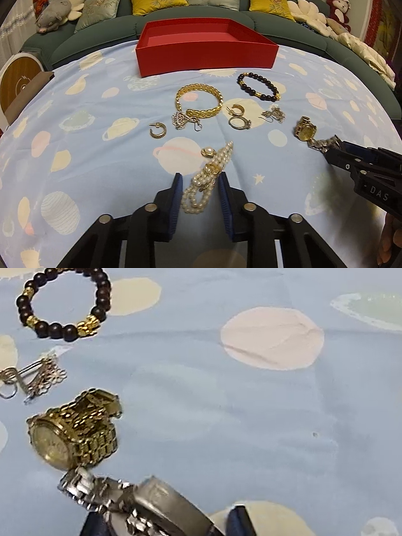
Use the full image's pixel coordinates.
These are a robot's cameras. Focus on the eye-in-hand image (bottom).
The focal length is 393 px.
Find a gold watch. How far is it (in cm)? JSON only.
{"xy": [75, 429], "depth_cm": 13.9}
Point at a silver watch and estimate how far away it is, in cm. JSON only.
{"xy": [158, 521], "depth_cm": 11.7}
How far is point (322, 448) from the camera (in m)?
0.14
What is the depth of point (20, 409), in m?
0.16
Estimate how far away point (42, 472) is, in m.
0.14
